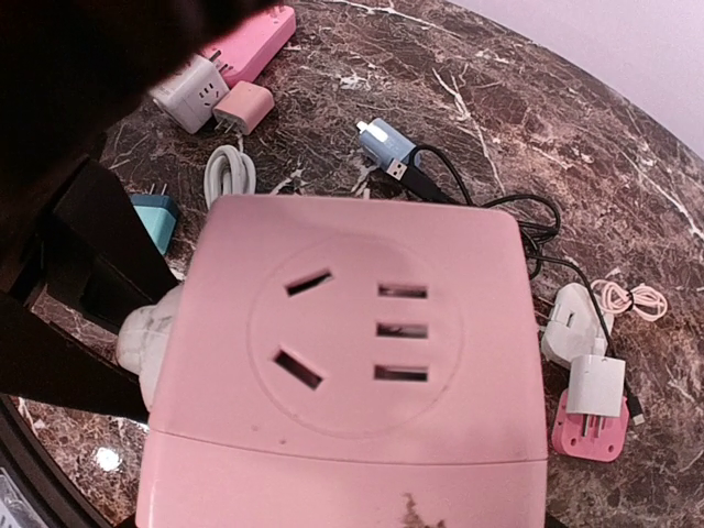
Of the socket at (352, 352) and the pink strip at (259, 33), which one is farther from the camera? That's the pink strip.
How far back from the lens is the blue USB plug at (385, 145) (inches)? 11.0 in.
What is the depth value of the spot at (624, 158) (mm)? Depth: 335 mm.
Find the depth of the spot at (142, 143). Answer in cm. I'd estimate 33.5 cm.
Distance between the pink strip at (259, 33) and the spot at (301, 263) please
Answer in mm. About 395 mm apart.
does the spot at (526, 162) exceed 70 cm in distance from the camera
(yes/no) no
